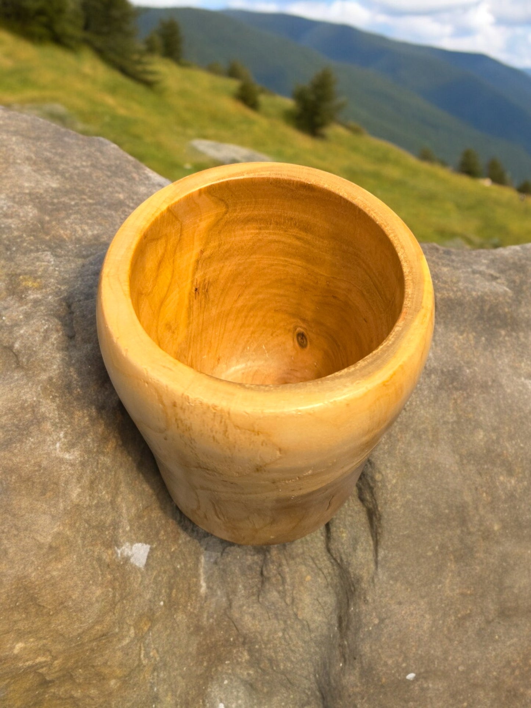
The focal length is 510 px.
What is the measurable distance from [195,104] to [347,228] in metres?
15.3

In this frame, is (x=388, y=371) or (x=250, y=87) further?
(x=250, y=87)

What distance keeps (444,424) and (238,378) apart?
798 mm

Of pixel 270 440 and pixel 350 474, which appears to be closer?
pixel 270 440

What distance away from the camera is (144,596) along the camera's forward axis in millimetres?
1549

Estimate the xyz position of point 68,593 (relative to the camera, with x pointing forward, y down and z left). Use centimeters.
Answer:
(136, 64, 53)

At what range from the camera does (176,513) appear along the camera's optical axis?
1.69m

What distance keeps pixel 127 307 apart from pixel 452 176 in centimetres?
1669

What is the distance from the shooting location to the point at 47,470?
1.37 metres

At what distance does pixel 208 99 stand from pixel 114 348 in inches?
671

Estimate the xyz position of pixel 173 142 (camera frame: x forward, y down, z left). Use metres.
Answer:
(10.66, -4.43, 1.91)

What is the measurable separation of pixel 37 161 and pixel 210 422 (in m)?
1.65

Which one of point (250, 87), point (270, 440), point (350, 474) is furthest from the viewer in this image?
point (250, 87)

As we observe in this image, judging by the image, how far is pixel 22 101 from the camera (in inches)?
370

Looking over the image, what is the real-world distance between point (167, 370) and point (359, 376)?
39cm

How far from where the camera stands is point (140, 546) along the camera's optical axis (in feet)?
5.07

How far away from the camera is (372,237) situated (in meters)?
1.54

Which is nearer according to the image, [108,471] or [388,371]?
[388,371]

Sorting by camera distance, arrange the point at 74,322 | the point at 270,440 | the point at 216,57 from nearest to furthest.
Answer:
the point at 270,440 → the point at 74,322 → the point at 216,57

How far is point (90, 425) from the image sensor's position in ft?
4.81

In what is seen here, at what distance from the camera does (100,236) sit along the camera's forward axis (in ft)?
6.26

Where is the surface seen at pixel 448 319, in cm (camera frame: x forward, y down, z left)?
(206, -14, -74)

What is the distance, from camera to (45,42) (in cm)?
1369
